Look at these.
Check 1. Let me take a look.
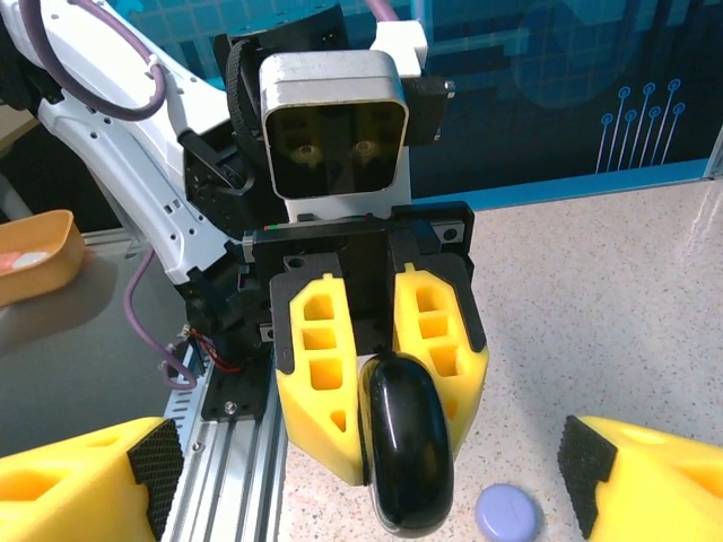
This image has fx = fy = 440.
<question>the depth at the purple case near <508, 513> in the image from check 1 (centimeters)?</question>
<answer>35.6 cm.</answer>
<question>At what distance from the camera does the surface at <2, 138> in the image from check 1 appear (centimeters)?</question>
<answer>142.9 cm.</answer>
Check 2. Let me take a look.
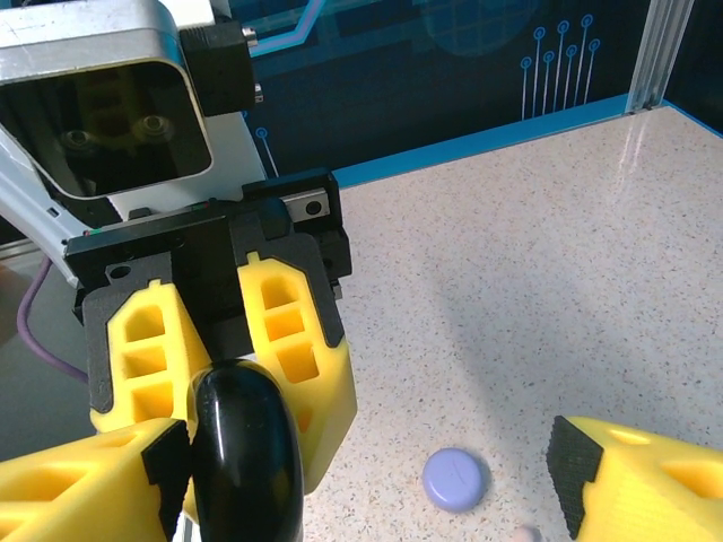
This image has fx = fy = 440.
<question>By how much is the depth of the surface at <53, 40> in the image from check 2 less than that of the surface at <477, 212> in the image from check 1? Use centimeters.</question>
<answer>61.8 cm.</answer>
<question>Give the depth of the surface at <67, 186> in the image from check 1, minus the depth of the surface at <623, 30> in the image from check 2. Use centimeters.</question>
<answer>90.8 cm.</answer>
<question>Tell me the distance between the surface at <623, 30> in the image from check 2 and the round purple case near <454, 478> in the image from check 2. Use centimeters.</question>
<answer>72.0 cm.</answer>
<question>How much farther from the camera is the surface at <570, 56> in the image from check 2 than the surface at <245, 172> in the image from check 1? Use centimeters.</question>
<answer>43.0 cm.</answer>
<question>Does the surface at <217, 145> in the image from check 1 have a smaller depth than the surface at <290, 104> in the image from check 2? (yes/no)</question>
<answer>Yes.</answer>
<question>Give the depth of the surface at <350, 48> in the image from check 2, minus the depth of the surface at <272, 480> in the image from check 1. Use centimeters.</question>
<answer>20.9 cm.</answer>
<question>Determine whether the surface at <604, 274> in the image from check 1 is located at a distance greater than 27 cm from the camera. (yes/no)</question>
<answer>Yes.</answer>
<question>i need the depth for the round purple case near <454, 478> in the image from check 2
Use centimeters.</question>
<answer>35.4 cm.</answer>
